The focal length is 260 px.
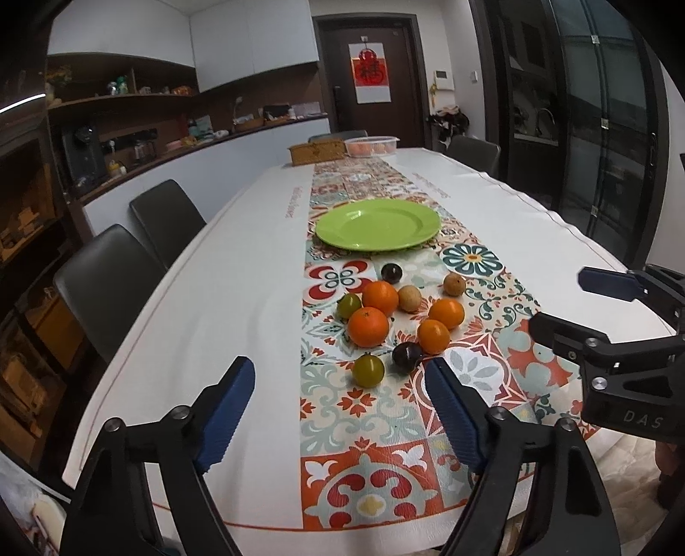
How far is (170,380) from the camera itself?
245mm

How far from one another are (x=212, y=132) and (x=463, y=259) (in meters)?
2.51

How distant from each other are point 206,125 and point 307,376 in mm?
2605

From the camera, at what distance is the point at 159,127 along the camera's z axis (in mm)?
1411

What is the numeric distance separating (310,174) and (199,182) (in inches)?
37.01

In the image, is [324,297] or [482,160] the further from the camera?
[482,160]

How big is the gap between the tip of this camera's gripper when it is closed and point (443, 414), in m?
0.06

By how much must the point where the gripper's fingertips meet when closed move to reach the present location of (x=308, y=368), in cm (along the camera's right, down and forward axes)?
(-3.0, 4.0, 11.4)

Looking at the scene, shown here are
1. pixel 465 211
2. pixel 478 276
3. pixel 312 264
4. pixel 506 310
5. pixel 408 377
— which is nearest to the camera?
pixel 408 377

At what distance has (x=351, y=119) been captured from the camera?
2.16 meters

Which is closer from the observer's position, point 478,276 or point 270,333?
point 270,333

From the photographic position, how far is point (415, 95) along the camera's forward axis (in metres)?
1.99

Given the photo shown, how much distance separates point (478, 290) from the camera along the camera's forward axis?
296 mm

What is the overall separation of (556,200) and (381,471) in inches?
70.24

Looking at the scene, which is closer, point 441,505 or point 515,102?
point 441,505

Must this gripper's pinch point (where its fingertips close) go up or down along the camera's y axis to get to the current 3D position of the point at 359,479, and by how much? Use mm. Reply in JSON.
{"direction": "down", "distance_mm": 102}

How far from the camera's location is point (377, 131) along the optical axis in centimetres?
224.8

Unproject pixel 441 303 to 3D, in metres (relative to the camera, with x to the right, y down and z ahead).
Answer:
(0.103, 0.012, 0.254)

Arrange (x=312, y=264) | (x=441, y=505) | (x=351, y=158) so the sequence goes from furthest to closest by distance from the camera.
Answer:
(x=351, y=158) → (x=312, y=264) → (x=441, y=505)

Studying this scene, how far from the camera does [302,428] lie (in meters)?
0.19

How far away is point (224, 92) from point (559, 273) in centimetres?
264.7

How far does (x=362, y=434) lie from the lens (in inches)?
7.25

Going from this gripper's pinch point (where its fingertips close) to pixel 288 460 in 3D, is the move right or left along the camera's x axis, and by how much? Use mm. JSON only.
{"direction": "left", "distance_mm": 39}

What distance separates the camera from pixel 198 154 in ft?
4.53

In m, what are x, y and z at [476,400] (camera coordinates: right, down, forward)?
(0.048, 0.038, 0.077)

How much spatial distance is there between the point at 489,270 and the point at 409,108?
2555mm

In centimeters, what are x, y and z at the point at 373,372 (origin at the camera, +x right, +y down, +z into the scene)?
(2.8, 6.8, 21.1)
